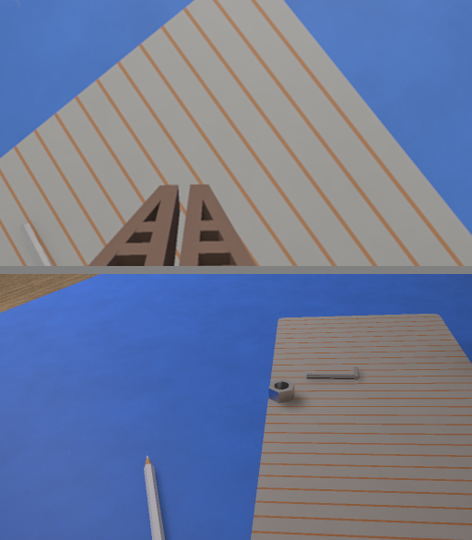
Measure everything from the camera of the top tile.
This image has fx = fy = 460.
Can you estimate how far the hex key located at 41,258 is from the surface at 118,176? Round it.
6 centimeters
What's the depth of the surface at 36,129 in this frame? Round it.
26 centimeters
Estimate depth: the hex key located at 41,258. Round it.
25 centimeters
From the camera's viewpoint, is the surface at 16,48 closer in than the surface at 379,14?
nope
Depth reading at the surface at 419,30? Round it.
22 centimeters
Give the depth of the surface at 118,176 relative to the camera. Round it.
25 centimeters
What depth would a depth sensor at the camera report for the surface at 126,111? Round it.
25 centimeters
